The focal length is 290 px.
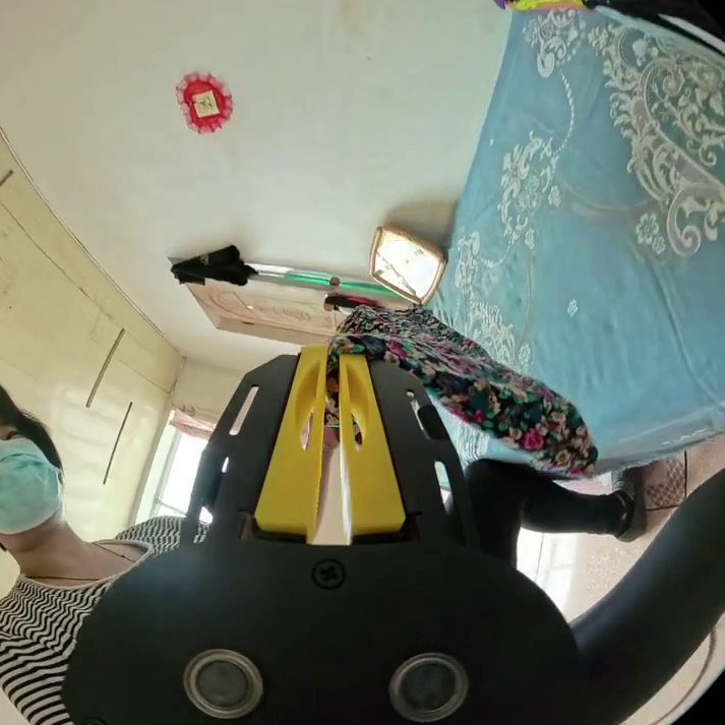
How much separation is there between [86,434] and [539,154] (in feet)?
14.12

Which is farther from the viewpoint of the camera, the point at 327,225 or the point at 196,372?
the point at 196,372

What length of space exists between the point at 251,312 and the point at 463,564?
2744 mm

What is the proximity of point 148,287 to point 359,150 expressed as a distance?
2416 mm

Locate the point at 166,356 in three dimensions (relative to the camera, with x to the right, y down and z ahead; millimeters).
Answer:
(-2845, -84, 3531)

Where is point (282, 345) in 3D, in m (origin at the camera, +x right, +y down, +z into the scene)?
(-0.870, -0.190, 3.006)

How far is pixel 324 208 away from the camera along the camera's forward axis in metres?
1.36

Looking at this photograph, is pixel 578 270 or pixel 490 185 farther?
pixel 490 185

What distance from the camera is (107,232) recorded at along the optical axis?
1.53m

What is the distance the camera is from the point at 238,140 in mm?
1001

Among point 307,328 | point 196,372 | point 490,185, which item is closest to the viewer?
point 490,185

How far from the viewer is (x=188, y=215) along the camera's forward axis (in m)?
1.44

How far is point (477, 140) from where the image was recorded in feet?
2.92

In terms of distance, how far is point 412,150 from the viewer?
99.2cm

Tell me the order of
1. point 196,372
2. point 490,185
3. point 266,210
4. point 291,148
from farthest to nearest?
1. point 196,372
2. point 266,210
3. point 291,148
4. point 490,185

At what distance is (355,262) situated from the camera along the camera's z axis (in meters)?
1.71

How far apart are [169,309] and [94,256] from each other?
39.38 inches

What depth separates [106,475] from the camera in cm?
261.6

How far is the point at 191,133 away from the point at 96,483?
4015 millimetres

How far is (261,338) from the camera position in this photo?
2906mm

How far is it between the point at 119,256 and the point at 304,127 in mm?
2085

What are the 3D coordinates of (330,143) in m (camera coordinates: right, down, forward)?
(-0.112, -0.937, 1.010)
